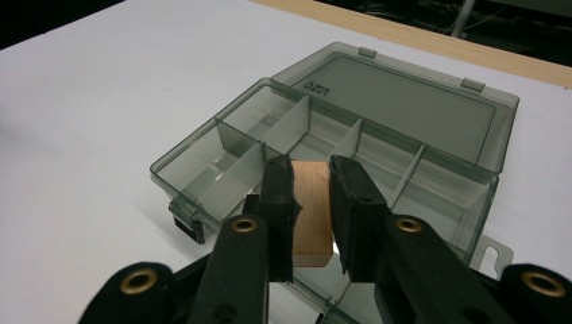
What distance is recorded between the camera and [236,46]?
1.245 feet

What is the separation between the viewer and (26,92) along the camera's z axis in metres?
0.330

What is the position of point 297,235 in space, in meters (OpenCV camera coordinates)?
(0.004, 0.022, 0.090)

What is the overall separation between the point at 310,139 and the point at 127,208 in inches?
6.38

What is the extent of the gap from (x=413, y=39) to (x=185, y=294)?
0.430 metres

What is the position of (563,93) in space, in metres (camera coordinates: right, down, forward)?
(0.285, -0.071, 0.298)

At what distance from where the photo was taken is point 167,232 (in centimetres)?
21.5

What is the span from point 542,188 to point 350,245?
0.790ft

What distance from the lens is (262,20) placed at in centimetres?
42.5

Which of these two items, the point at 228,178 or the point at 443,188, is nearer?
the point at 228,178

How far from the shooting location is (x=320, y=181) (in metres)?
0.097

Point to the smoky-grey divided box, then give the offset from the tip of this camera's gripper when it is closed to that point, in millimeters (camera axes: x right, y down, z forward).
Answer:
[270, 143], offset (-20, -23, 113)

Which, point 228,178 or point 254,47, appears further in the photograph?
point 254,47

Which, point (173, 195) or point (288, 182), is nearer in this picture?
point (288, 182)

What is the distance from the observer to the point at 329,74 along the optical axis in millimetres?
318

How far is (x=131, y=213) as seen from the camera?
0.226 metres

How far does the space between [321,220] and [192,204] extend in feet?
0.373

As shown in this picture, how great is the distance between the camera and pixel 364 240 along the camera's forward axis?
0.074 m
